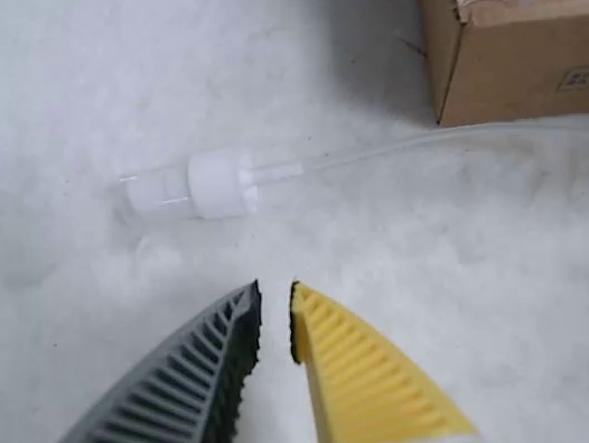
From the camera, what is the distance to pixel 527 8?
12.4 cm

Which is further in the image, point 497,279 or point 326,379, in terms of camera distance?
point 497,279

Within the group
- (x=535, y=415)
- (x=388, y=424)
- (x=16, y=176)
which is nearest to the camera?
(x=388, y=424)

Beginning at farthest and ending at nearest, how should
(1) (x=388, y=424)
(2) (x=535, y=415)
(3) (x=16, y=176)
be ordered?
(3) (x=16, y=176)
(2) (x=535, y=415)
(1) (x=388, y=424)

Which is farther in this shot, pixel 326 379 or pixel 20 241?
pixel 20 241

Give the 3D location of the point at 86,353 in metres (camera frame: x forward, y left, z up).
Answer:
(0.163, 0.066, -0.042)

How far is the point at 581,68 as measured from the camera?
0.470 feet

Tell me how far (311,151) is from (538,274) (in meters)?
0.082

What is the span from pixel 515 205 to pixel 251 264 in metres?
0.087

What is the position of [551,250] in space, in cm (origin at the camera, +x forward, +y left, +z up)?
(15.6, -7.9, -0.9)

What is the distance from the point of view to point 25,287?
0.569 feet

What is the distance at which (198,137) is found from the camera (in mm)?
185

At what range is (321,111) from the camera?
7.17 inches

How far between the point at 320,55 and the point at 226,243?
3.16 inches

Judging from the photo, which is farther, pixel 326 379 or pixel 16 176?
pixel 16 176

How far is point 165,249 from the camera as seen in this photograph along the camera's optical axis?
0.172m

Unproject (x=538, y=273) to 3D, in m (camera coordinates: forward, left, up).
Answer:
(0.155, -0.074, -0.016)

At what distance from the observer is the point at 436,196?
0.546ft

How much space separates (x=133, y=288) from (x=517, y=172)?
132mm

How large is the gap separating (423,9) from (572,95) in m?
0.060

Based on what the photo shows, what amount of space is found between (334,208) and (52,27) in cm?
14.4

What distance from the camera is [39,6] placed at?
0.215 m

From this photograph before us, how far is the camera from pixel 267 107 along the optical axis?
0.186m
